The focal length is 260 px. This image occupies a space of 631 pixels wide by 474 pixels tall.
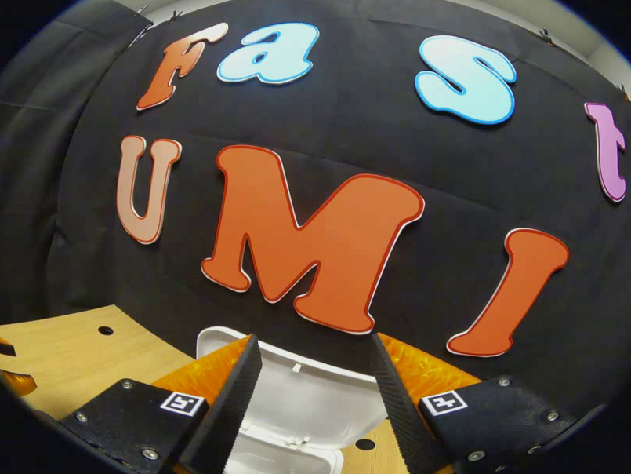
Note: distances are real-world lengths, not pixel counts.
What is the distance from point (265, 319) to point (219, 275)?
0.435ft

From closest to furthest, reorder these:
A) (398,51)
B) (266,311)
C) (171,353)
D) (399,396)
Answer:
(399,396) < (398,51) < (266,311) < (171,353)

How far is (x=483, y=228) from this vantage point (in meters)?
0.317

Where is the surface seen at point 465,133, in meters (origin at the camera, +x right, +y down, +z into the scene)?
(0.228, -0.175, 0.298)

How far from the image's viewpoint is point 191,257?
0.480 m

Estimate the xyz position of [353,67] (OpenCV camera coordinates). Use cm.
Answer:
(6.3, -31.9, 32.2)

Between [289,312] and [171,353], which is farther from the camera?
[171,353]

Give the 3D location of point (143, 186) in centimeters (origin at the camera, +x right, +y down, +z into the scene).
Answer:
(-41.9, -13.7, 49.5)

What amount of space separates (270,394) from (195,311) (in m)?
0.413

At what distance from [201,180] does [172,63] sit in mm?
432

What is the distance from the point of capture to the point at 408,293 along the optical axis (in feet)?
1.209

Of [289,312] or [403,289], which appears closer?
[403,289]

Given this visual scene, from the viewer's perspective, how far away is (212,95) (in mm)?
399

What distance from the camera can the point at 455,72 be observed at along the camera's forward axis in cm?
27.7

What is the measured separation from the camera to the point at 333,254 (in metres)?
0.384

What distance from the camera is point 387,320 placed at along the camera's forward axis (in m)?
0.387

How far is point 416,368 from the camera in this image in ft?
0.319

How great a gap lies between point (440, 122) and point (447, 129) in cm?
1.7

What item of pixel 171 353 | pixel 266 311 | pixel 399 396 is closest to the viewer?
pixel 399 396

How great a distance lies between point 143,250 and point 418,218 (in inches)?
24.85

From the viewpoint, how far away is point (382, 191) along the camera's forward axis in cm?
34.7

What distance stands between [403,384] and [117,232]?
31.12 inches

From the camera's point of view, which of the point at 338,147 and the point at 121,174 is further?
the point at 121,174
